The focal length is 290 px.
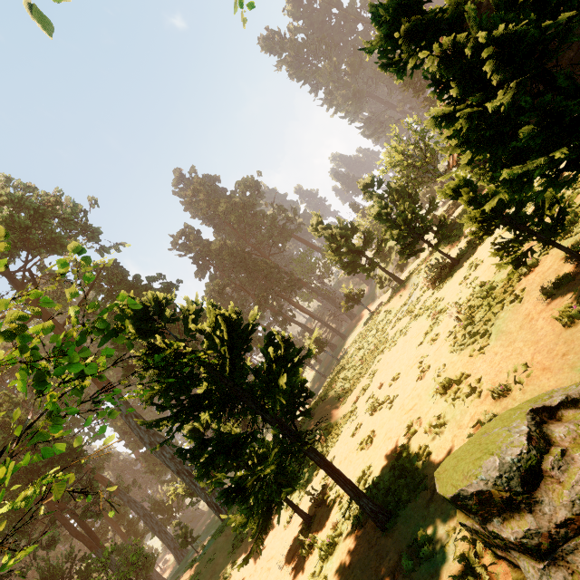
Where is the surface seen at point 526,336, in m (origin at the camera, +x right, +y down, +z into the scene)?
(5.62, 1.11, 6.90)

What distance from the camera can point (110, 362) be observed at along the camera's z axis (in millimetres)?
30656

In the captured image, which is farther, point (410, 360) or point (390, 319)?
point (390, 319)

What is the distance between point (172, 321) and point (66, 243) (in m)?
27.8

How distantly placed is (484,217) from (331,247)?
2231cm

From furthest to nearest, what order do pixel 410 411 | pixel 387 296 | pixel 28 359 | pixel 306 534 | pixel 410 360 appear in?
1. pixel 387 296
2. pixel 410 360
3. pixel 306 534
4. pixel 410 411
5. pixel 28 359

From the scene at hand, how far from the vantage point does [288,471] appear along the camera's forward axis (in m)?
5.14

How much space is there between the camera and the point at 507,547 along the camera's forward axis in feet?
11.6

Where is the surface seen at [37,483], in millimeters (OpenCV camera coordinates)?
(-5062, 3881, 5816)

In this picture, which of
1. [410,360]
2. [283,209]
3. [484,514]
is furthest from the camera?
[283,209]

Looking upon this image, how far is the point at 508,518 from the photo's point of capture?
341cm

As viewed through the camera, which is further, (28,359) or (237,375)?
(237,375)

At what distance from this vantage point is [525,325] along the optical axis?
7.23 m

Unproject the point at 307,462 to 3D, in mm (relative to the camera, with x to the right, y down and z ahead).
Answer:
(1006, 9832, 16516)

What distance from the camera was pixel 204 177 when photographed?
7019cm

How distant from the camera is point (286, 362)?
7.11 meters

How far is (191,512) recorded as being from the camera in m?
56.8

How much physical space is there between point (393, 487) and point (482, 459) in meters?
4.94

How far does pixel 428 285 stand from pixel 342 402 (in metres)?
9.96

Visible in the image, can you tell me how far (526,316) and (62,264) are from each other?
1036cm

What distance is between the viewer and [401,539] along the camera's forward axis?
6.05 meters

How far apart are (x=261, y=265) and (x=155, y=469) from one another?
37.7 metres

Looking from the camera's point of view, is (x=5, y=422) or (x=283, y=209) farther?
(x=283, y=209)
